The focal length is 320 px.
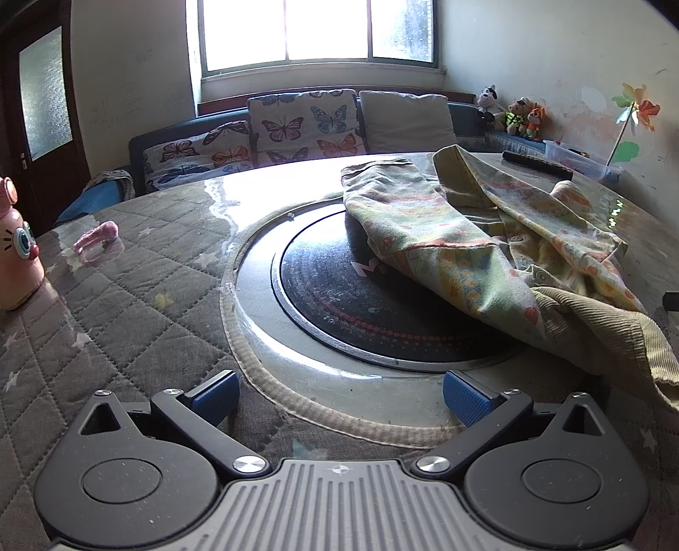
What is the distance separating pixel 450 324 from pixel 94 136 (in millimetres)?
2149

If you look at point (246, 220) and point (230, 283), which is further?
point (246, 220)

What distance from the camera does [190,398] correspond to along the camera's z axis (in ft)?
0.328

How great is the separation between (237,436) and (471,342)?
142 mm

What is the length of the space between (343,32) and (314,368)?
2.870 metres

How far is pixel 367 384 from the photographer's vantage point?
0.520 feet

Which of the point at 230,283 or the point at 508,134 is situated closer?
the point at 230,283

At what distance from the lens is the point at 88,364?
162 mm

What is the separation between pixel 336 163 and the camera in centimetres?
48.9

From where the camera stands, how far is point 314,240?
28.1 cm

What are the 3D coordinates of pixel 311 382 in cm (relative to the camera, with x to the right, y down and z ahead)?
(-1.6, 4.4, 16.0)

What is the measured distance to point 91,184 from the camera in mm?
1117

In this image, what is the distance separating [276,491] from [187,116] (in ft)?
6.551

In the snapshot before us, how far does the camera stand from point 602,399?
0.420ft

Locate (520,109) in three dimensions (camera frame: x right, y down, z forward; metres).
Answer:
(1.182, -1.250, 1.556)

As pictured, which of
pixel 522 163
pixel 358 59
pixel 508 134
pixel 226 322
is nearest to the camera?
pixel 226 322

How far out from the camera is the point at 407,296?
0.216 metres
